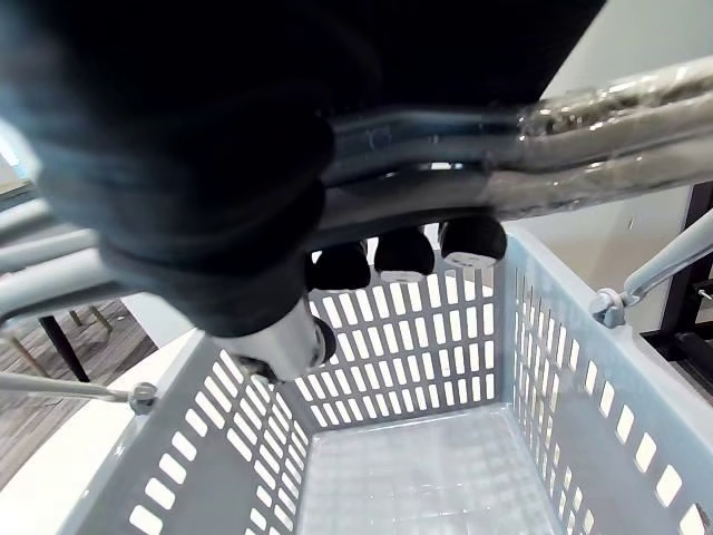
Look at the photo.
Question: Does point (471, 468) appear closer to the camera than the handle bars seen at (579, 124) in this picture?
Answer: No.

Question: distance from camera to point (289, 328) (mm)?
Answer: Roughly 80 mm.

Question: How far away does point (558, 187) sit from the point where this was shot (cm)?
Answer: About 8.5 cm.

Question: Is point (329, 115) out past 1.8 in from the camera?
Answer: Yes.

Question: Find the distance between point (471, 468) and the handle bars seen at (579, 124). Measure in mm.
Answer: That's roughly 307 mm.

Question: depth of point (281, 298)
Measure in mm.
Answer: About 72 mm.

